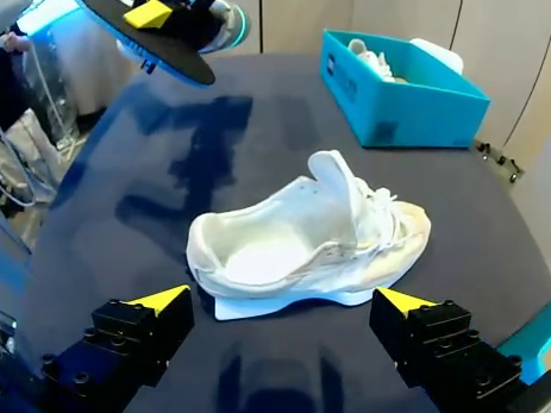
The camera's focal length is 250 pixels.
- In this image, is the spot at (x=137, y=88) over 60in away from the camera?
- No
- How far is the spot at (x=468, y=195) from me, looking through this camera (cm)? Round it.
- Somewhere near 37cm.
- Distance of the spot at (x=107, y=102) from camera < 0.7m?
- No
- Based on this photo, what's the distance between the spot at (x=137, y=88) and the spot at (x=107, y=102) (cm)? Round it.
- approx 176cm
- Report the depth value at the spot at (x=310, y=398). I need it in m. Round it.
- About 0.20m from the camera.
